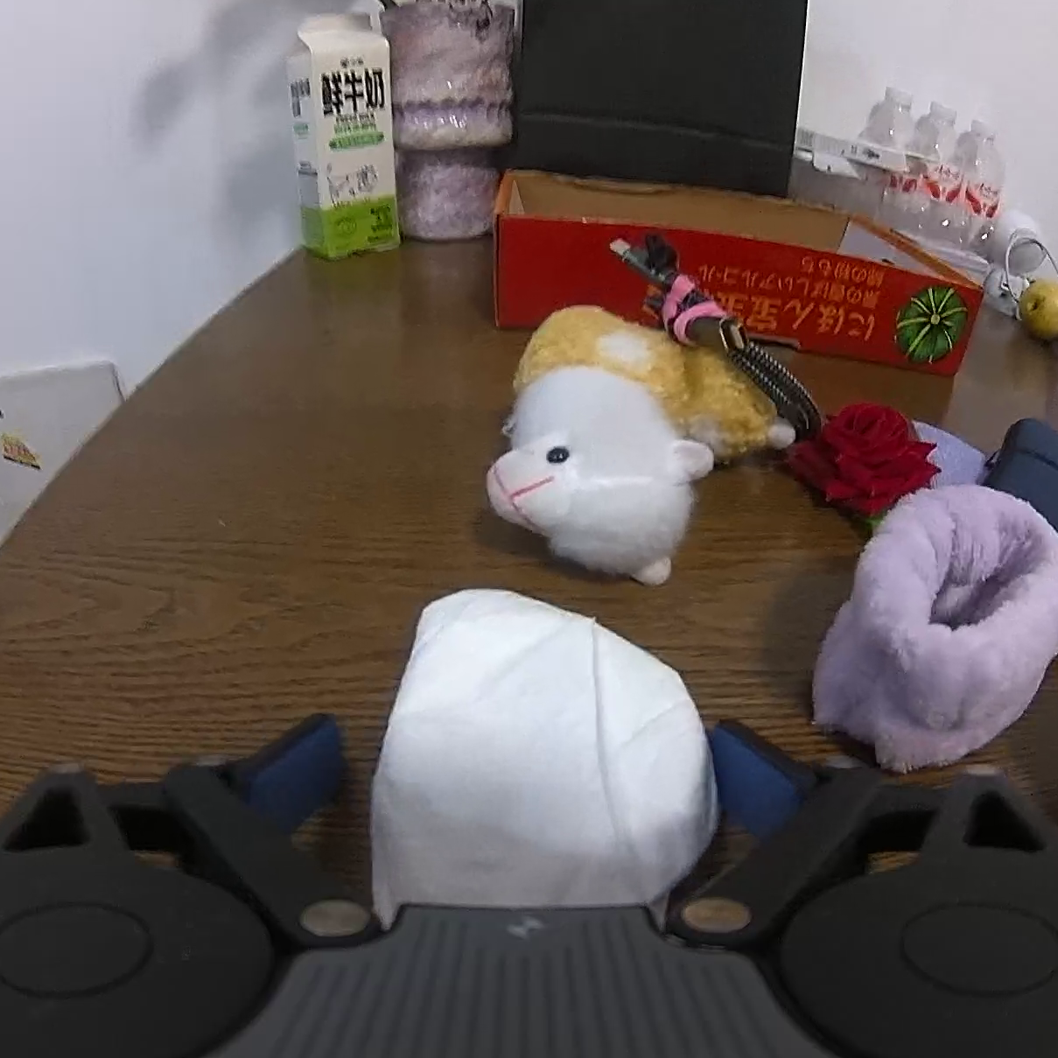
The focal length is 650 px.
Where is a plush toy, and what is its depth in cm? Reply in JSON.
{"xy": [621, 416], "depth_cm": 19.7}
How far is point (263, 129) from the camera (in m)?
0.564
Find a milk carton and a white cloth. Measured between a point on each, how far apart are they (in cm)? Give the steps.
Milk carton: at (339, 65), depth ≈ 40.7 cm
White cloth: at (543, 768), depth ≈ 14.2 cm
Difference across the image ≈ 48.8 cm
Depth difference = 40.7 - 14.2 = 26.5 cm
Total distance = sqrt(difference across the image^2 + depth difference^2) = sqrt(48.8^2 + 26.5^2) = 55.5 cm
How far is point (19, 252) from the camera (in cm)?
62.2
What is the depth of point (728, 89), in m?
0.447
